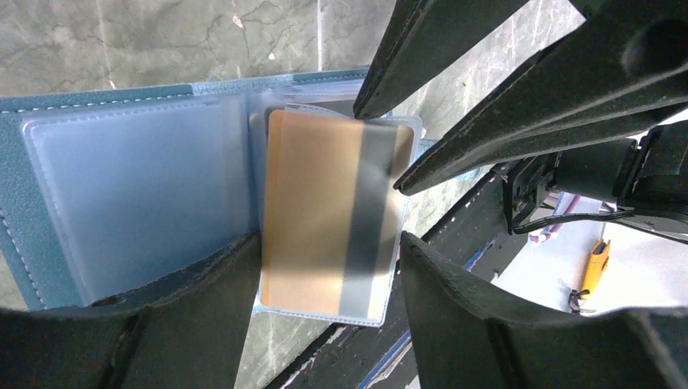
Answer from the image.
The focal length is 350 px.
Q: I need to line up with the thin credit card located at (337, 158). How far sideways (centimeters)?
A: Right 0.4 centimeters
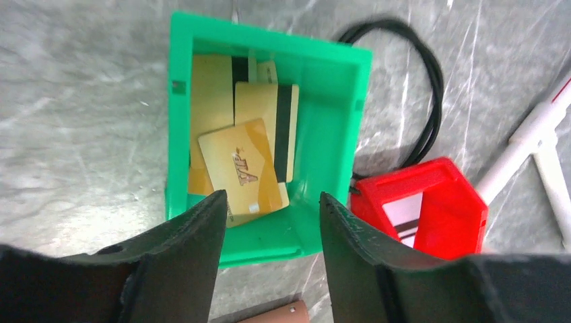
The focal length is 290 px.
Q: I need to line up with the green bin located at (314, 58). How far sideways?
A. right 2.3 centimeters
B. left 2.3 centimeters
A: A.
